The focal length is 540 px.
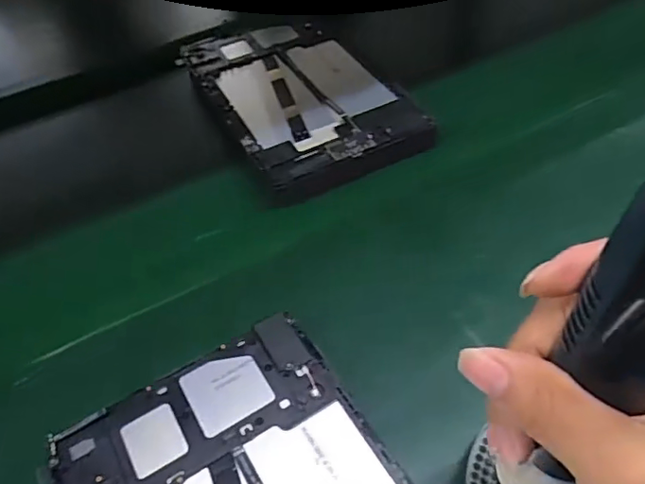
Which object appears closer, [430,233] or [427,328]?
[427,328]

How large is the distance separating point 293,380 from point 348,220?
151 millimetres

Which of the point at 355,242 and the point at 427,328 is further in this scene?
the point at 355,242

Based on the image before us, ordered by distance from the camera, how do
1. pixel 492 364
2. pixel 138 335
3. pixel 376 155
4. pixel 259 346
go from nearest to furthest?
pixel 492 364 → pixel 259 346 → pixel 138 335 → pixel 376 155

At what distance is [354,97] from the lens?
48.5cm

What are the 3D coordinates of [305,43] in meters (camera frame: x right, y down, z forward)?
(-0.017, -0.202, 0.551)

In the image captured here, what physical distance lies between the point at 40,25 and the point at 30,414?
101.6 centimetres

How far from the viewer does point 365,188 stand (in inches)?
17.33

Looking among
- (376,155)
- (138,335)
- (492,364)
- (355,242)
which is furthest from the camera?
(376,155)

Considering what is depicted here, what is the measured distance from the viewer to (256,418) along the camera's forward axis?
0.29 m

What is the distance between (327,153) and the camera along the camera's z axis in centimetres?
43.6

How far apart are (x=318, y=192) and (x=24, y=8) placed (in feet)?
3.10

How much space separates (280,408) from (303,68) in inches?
13.53

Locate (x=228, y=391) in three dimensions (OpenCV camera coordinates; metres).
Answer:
(-0.052, 0.083, 0.302)

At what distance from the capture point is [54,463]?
27.8 cm

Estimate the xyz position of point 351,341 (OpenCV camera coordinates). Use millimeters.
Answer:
(18, 63, 340)

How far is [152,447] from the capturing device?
28.3 centimetres

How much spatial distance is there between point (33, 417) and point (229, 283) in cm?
14.5

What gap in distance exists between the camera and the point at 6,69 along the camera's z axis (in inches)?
41.17

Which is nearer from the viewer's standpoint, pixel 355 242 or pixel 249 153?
pixel 355 242

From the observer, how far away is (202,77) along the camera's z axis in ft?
1.71

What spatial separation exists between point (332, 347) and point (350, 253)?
80 millimetres

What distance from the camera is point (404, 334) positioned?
0.34 metres
